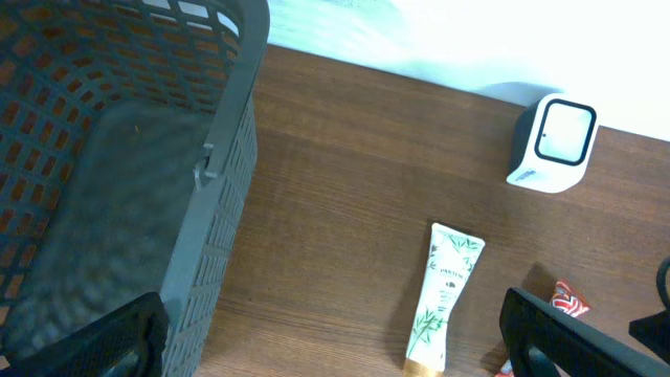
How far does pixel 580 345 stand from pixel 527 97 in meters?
0.580

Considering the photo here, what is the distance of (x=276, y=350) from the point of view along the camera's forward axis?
0.456 m

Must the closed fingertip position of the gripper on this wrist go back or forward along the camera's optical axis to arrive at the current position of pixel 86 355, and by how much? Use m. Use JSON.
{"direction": "back", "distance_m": 0.027}

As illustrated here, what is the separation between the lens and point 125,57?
1.298 feet

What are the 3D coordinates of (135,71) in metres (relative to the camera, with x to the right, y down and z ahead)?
(-0.252, -0.148, 0.421)

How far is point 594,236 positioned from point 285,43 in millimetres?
582

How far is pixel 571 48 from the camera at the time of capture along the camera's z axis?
0.441 m

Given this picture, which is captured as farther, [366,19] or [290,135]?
[290,135]

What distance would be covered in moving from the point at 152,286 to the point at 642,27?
67.1cm

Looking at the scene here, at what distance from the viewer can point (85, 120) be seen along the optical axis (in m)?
0.456

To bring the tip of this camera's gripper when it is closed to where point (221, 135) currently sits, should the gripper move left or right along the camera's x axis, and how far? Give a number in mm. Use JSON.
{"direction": "left", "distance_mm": 75}

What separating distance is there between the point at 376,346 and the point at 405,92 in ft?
1.289

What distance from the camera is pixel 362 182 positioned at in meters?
0.521

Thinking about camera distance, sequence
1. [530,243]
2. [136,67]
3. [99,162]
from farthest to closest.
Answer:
[530,243], [99,162], [136,67]

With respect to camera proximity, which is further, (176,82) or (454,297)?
(454,297)

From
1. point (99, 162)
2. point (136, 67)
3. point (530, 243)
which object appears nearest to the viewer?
point (136, 67)

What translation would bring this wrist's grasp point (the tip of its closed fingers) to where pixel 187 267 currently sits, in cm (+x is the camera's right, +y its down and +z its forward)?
(-9.5, 1.6, 12.2)

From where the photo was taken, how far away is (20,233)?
0.395 meters

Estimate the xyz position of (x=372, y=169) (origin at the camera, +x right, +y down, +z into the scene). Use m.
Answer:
(0.054, -0.032, 0.528)

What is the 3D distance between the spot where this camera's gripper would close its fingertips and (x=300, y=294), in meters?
0.400

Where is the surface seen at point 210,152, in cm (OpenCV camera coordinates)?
(-8.3, -2.5, 22.3)

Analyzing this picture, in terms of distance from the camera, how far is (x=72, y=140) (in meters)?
0.441

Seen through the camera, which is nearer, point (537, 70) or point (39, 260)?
point (39, 260)

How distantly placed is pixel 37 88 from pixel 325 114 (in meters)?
0.357

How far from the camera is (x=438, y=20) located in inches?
17.77

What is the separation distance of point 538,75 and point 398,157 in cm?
23.6

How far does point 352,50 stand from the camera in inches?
21.51
